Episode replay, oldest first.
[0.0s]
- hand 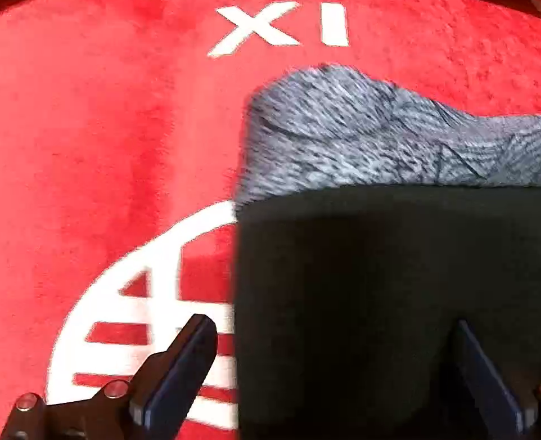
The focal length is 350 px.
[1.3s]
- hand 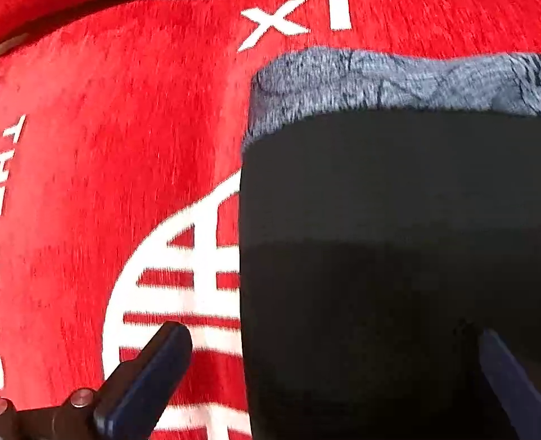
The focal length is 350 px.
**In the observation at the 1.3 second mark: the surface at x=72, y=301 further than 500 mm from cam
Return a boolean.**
false

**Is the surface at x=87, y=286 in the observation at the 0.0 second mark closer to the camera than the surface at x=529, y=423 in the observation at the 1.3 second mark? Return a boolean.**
false

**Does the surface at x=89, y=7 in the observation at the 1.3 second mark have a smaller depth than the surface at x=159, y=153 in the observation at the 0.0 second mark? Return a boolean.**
false

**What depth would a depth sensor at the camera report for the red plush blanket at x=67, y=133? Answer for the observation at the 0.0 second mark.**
197 mm

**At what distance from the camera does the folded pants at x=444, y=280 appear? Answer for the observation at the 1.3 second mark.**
113 mm

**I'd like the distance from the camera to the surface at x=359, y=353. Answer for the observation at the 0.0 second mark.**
93 mm

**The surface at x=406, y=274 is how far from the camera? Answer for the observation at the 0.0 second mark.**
95 mm

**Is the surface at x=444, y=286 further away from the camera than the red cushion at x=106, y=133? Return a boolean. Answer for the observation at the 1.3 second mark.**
false

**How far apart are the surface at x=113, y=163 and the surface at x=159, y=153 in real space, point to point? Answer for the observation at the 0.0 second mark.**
31 mm

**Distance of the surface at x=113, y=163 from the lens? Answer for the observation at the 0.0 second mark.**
203 mm

